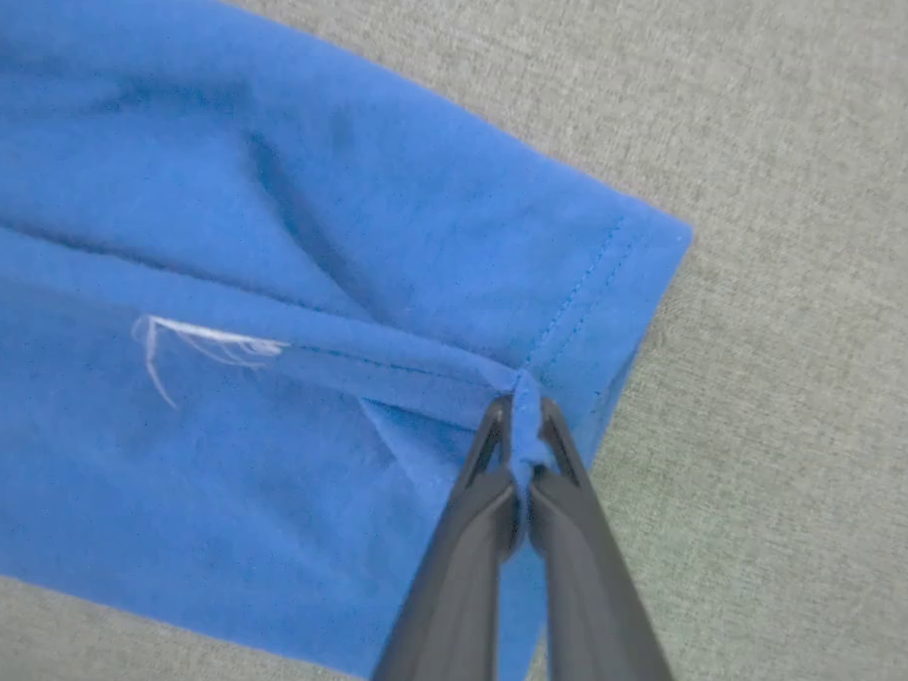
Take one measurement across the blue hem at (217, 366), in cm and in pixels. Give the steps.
Physical size ≈ 14.2 cm
Edges: (144, 617), (314, 37)
Size in pixels = √((314 - 144)² + (617 - 37)²) = 604 px
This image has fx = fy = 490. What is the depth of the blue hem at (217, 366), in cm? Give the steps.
Depth = focal length · physical size / size in pixels = 490 · 14.2 / 604 = 11.5 cm
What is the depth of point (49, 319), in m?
0.108
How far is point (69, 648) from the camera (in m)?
0.115
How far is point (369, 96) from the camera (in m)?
0.109
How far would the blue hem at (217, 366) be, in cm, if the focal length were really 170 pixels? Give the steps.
Depth = focal length · physical size / size in pixels = 170 · 14.2 / 604 = 4.0 cm
